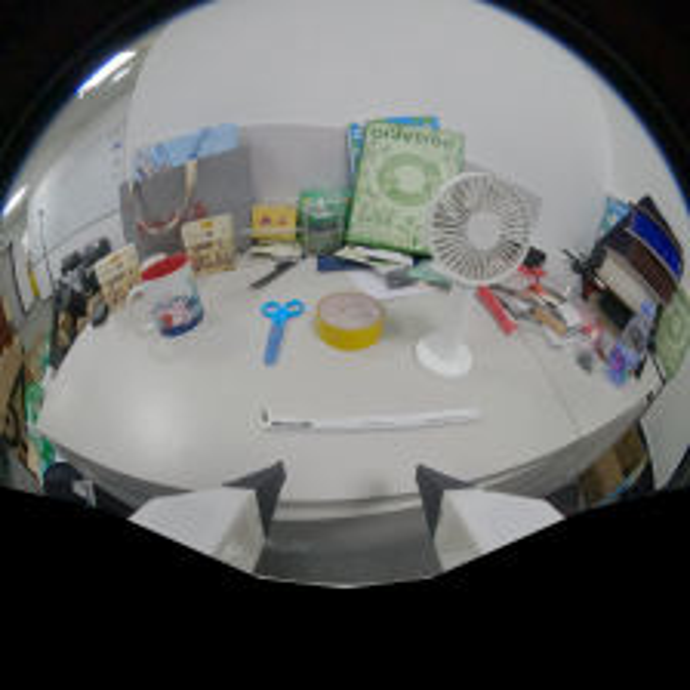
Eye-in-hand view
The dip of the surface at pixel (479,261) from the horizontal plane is 81 degrees.
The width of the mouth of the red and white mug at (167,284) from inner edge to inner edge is 6.8 cm.
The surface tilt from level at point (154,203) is 83 degrees.
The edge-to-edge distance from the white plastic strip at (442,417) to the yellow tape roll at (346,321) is 9.6 cm.
